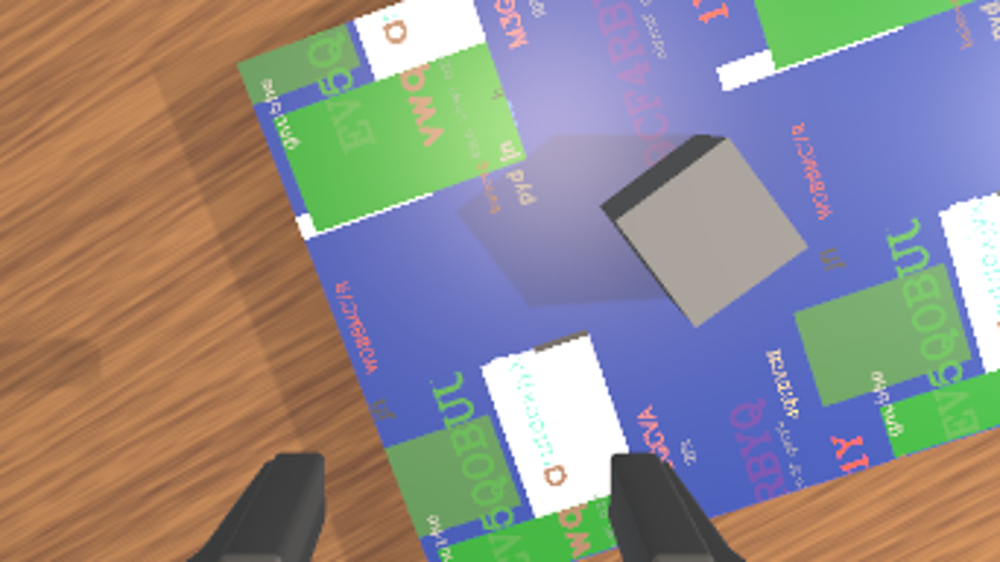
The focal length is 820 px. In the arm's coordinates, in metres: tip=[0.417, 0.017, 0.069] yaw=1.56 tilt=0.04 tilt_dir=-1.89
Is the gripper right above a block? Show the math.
Block: pixel (703, 226)
Spot straight below the gripper: (481, 341)
Error right in the picture: about 0.050 m
Error up in the picture: about 0.036 m
Picture right, in the arm's axes = (cos(yaw), sin(yaw)) = (cos(1.56), sin(1.56)) = (0.011, 1.000)
Picture up, in the arm's axes = (-sin(yaw), cos(yaw)) = (-1.000, 0.011)
Move = error right * picture right + error up * picture up = 0.050 * (0.011, 1.000) + 0.036 * (-1.000, 0.011) = (-0.035, 0.050) m
New position = tip + move = (0.417, 0.017) + (-0.035, 0.050) = (0.382, 0.067) m
Length of the move = sqrt((-0.035)^2 + 0.050^2) = 0.061 m
Lined up (within 0.02 m)? 0.061 >= 0.02, so no
